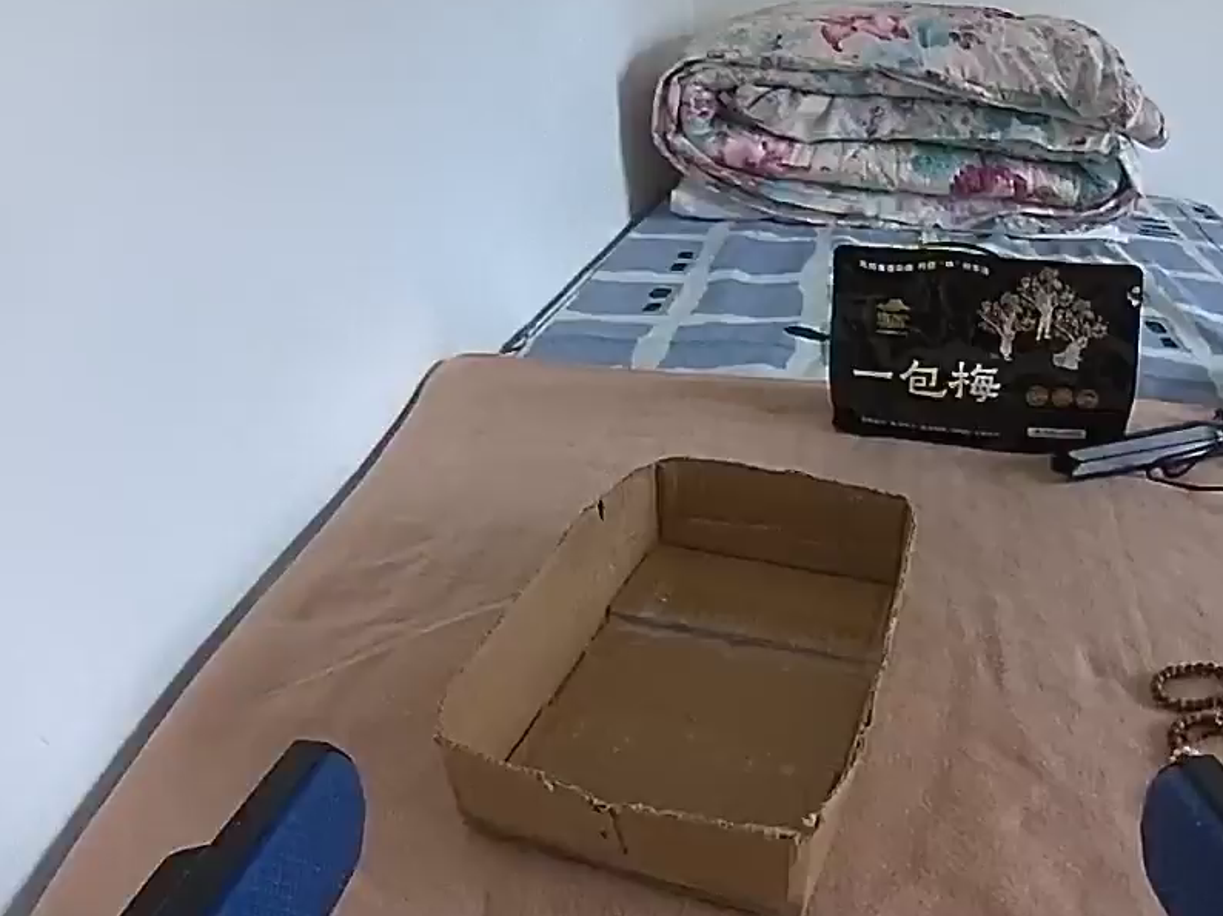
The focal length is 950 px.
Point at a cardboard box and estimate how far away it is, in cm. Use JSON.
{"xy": [666, 707], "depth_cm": 47.2}
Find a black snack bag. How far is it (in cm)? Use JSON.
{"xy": [949, 345], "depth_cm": 70.0}
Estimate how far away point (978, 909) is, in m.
0.368
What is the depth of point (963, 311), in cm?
69.0
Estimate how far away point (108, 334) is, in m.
0.417
